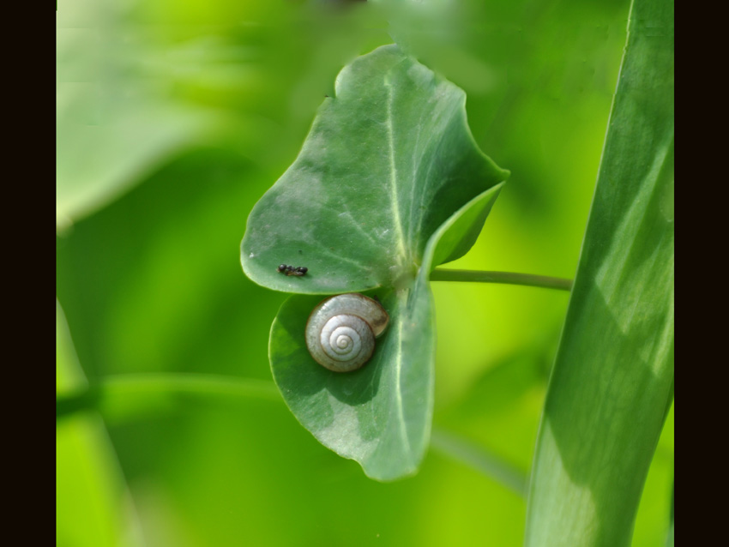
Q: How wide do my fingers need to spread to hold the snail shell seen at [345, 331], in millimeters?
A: 11 mm wide.
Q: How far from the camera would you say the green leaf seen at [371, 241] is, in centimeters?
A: 13.8 cm.
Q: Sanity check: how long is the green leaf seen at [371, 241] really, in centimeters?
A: 6.1 cm or so.
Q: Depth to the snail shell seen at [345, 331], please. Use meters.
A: Roughly 0.136 m from the viewpoint.
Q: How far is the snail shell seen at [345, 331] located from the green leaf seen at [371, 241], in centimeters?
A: 1.4 cm or so.
